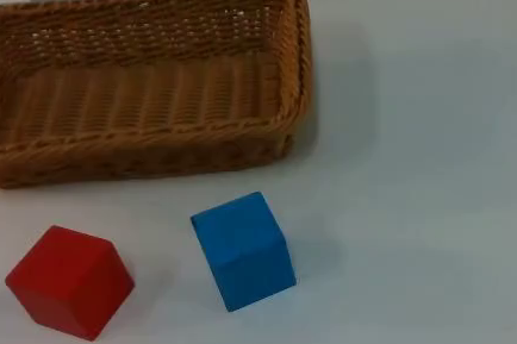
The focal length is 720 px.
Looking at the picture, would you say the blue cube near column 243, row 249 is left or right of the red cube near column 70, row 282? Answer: Right
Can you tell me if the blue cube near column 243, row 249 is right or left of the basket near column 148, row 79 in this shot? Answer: Right
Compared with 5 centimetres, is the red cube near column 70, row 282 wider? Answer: Yes
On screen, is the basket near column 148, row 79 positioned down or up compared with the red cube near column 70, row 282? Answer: Up
